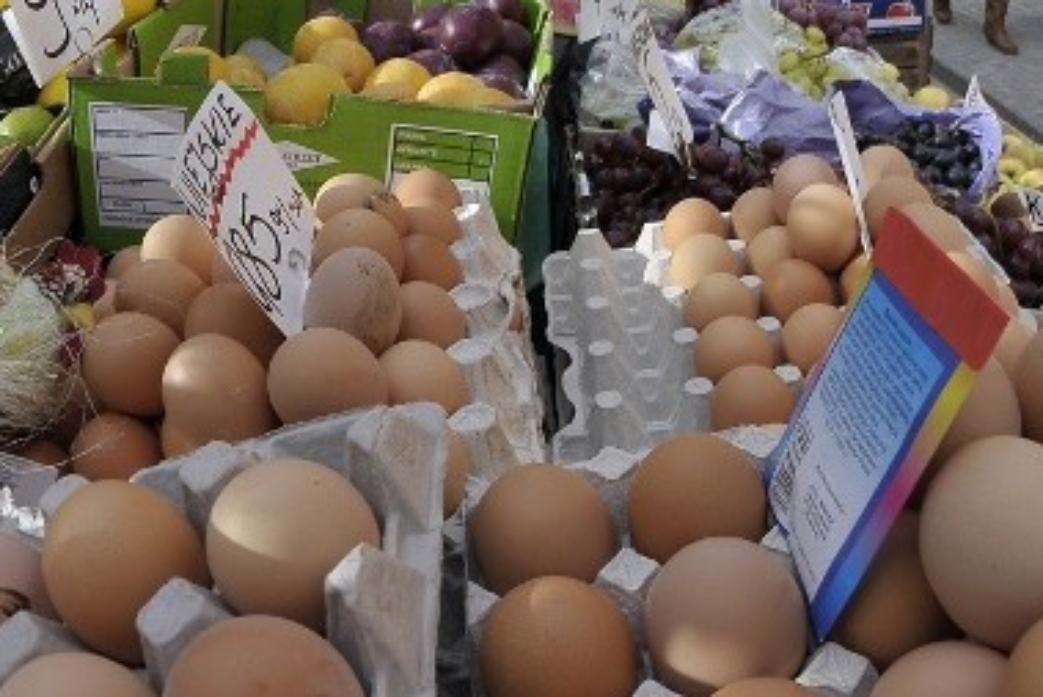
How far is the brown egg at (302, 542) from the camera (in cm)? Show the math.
Edges: (204, 538), (380, 538)
Physical size ~ 5.0 cm
Size in the image = 380 - 204 = 176 px
Focal length ~ 1160 px
Depth = focal length * physical size / size in the image = 1160 * 5.0 / 176 = 33.0 cm
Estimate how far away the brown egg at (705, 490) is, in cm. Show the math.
Edges: (625, 498), (766, 498)
Physical size ~ 4.7 cm
Size in the image = 766 - 625 = 141 px
Depth = focal length * physical size / size in the image = 1160 * 4.7 / 141 = 38.7 cm
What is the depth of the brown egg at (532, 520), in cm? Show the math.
Edges: (468, 530), (616, 530)
Physical size ~ 4.9 cm
Size in the image = 616 - 468 = 148 px
Depth = focal length * physical size / size in the image = 1160 * 4.9 / 148 = 38.4 cm
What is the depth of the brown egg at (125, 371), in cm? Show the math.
Edges: (134, 311), (135, 417)
Physical size ~ 4.2 cm
Size in the image = sqrt((135 - 134)**2 + (417 - 311)**2) = 106 px
Depth = focal length * physical size / size in the image = 1160 * 4.2 / 106 = 46.0 cm
